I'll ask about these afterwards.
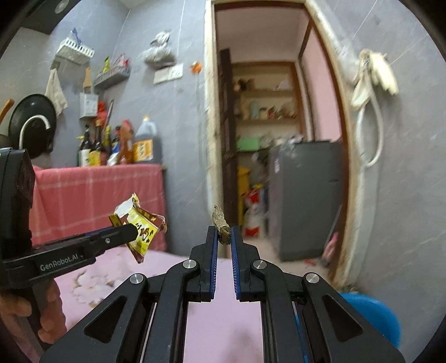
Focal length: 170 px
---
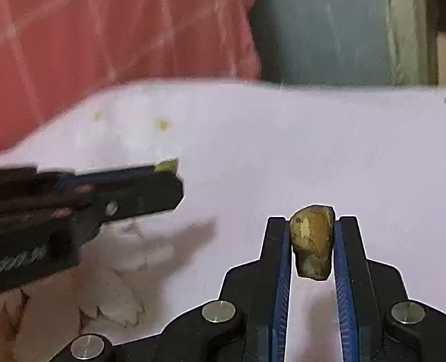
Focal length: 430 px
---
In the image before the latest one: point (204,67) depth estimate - 72cm
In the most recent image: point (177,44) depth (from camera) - 54cm
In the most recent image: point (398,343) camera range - 7cm
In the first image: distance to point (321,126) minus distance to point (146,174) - 77cm
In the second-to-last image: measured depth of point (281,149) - 103cm
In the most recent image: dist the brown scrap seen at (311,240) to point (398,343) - 5cm
